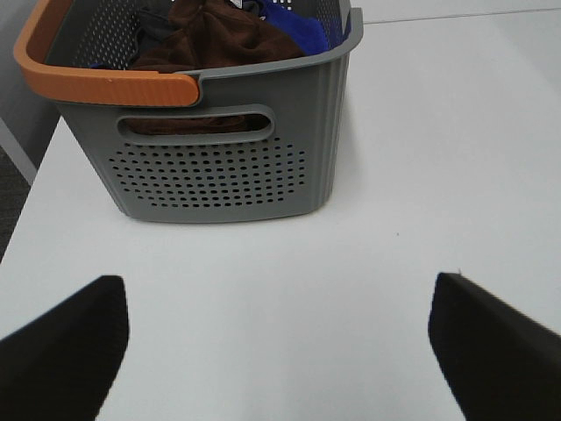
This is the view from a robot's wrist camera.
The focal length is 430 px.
camera-to-grey perforated plastic basket at (219,176) distance:
0.383 meters.
range the dark brown soft towel at (219,39) to point (273,36):
0.085 meters.
camera depth of the bright blue cloth at (298,25):
0.569 meters.
farther from camera (point (551,30) vs point (273,36)):
Point (551,30).
far object the white tabletop at (420,176) vs point (130,400):
The white tabletop at (420,176).
range to the dark brown soft towel at (219,39):
0.427 meters.
d(the grey perforated plastic basket at (219,176), the bright blue cloth at (298,25)):
0.286 meters.
